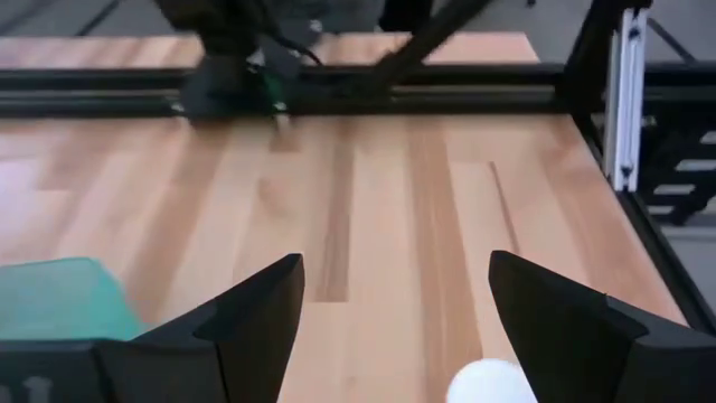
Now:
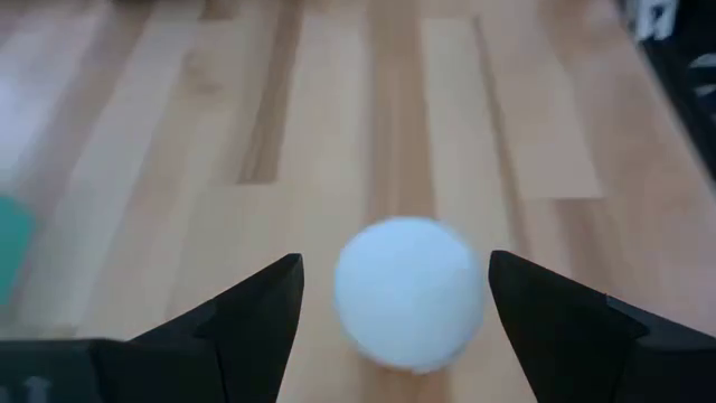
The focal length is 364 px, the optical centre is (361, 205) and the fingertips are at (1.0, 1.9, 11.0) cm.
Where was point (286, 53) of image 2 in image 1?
[345, 185]
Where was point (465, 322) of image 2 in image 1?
out of view
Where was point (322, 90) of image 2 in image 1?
[377, 219]
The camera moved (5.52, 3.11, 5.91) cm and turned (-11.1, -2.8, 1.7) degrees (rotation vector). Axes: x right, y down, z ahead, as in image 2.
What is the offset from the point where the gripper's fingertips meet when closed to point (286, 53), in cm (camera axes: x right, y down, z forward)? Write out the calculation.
Match in image 1: (345, 185)
Lens distortion: small
Without the rotation = (345, 185) rotated by (11.1, 2.8, -1.7) degrees = (361, 113)
Parallax in x = 361 - 286 = 75 px
Pixels from centre = 361 - 361 = 0 px
Depth = (focal length * move right - pixels from centre * move ahead) / parallax = (364 * 5.52 - 0 * 5.91) / 75 = (2009.28 - 0) / 75 = 2009.28 / 75 = 26.8 cm
Right of the camera = (x - centre x) * depth / focal length = (286 - 361) * 26.8 / 364 = -5.5 cm
Down from the camera = (y - centre y) * depth / focal length = (53 - 205) * 26.8 / 364 = -11.2 cm
Offset = (right, down, depth) - fingertips = (-5.5, -11.2, 26.8) - (1.0, 1.9, 11.0) = (-6.5, -13.1, 15.8) cm
Between the fingers? no
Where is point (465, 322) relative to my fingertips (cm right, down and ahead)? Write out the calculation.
Match in image 1: out of view, so can't triangulate
Estimated depth ≈ 10.1 cm
Right of the camera = (x - centre x) * depth / focal length = (465 - 361) * 10.1 / 364 = 2.9 cm
Down from the camera = (y - centre y) * depth / focal length = (322 - 205) * 10.1 / 364 = 3.2 cm
Offset = (right, down, depth) - fingertips = (2.9, 3.2, 10.1) - (1.0, 1.9, 11.0) = (1.9, 1.3, -0.9) cm
Between the fingers? maybe
